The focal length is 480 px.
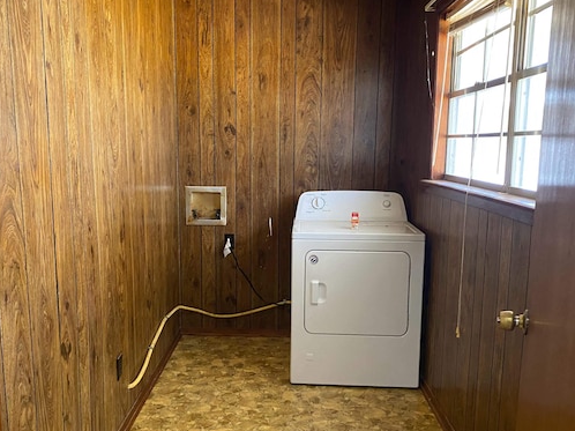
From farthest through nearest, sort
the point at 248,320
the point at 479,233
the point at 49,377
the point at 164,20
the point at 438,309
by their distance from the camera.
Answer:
the point at 248,320
the point at 164,20
the point at 438,309
the point at 479,233
the point at 49,377

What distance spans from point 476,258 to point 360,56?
169 cm

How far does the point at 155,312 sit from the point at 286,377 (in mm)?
829

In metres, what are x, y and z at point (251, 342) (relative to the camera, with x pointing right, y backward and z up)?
(-0.25, -3.22, -0.86)

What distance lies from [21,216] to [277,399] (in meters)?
1.67

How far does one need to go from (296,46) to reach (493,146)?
1555 mm

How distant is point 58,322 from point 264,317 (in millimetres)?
1957

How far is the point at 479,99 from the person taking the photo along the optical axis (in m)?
2.12

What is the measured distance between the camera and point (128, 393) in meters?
2.21

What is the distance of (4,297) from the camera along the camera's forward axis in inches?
46.9

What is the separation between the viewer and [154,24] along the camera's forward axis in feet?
8.54

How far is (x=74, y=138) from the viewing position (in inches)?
63.4

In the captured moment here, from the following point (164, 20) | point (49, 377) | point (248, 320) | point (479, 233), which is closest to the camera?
point (49, 377)

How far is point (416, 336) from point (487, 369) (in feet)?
2.62

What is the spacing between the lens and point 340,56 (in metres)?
3.09

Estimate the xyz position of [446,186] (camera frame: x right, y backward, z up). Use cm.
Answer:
(72, -221, 13)

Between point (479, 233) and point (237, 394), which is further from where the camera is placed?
point (237, 394)

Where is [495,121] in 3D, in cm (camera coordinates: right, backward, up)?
(84, -197, 38)

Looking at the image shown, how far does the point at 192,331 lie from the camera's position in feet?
10.9

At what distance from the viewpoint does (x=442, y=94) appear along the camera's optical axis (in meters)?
2.47

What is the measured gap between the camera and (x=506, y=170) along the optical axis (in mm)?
1834

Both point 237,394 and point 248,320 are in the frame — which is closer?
point 237,394

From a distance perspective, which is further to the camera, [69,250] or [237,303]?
[237,303]
